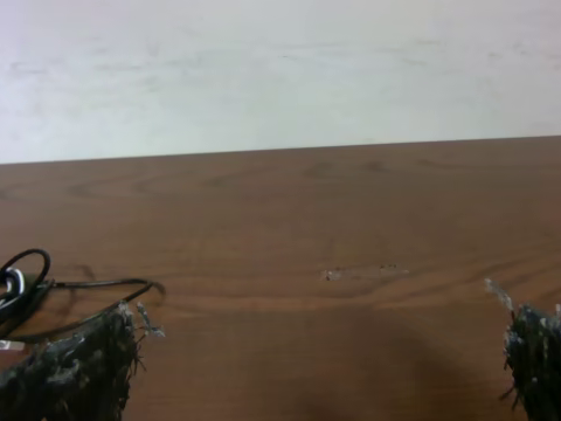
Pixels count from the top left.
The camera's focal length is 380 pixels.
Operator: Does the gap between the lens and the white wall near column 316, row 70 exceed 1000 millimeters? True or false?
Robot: False.
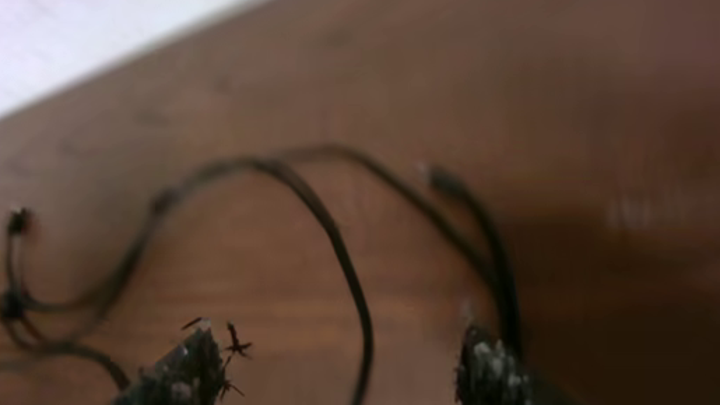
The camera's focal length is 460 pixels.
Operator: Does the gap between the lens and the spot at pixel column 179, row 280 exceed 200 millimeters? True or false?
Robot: True.
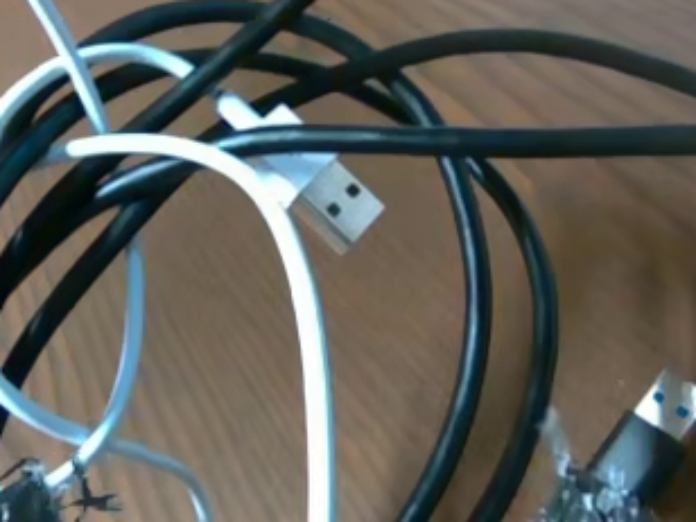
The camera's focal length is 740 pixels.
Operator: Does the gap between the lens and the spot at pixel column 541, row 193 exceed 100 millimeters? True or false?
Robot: True.
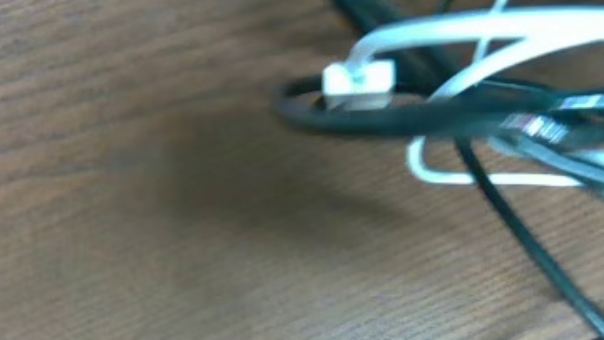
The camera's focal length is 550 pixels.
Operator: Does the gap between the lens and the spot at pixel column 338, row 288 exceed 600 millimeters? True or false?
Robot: False.
